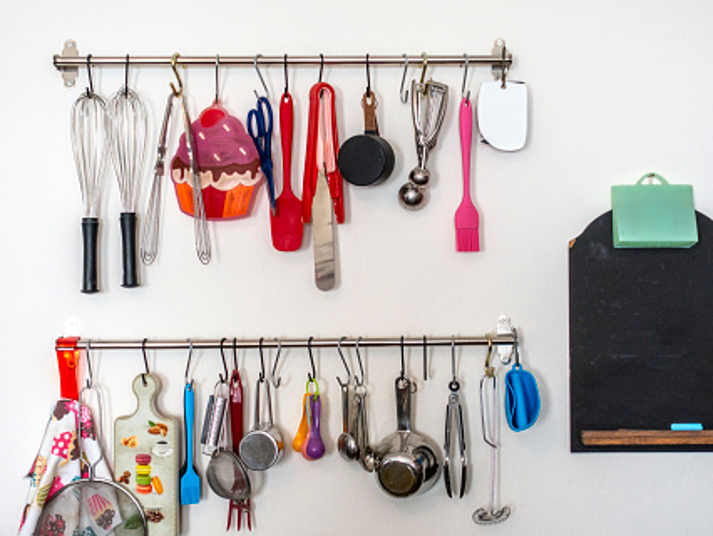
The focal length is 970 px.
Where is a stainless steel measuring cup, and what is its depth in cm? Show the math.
Position in the image: (261, 436)
Edges: (260, 469), (265, 377)
Size in pixels = sqrt((265 - 260)^2 + (469 - 377)^2) = 92 px
True size ≈ 11.8 cm
Distance = focal length * true size / size in pixels = 970 * 11.8 / 92 = 124.4 cm
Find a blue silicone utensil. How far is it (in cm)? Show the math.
Position in the image: (189, 463)
Edges: (189, 382), (189, 503)
Size in pixels = 503 - 382 = 121 px
True size ≈ 15.7 cm
Distance = focal length * true size / size in pixels = 970 * 15.7 / 121 = 125.9 cm
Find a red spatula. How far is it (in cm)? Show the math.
Position in the image: (287, 198)
Edges: (287, 92), (287, 250)
Size in pixels = 250 - 92 = 158 px
True size ≈ 20.5 cm
Distance = focal length * true size / size in pixels = 970 * 20.5 / 158 = 125.9 cm
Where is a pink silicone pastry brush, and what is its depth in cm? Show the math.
Position in the image: (466, 205)
Edges: (466, 97), (467, 250)
Size in pixels = sqrt((467 - 466)^2 + (250 - 97)^2) = 153 px
True size ≈ 19.8 cm
Distance = focal length * true size / size in pixels = 970 * 19.8 / 153 = 125.5 cm
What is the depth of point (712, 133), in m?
1.286
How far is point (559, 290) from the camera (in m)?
1.286
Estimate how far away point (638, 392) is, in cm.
126.8
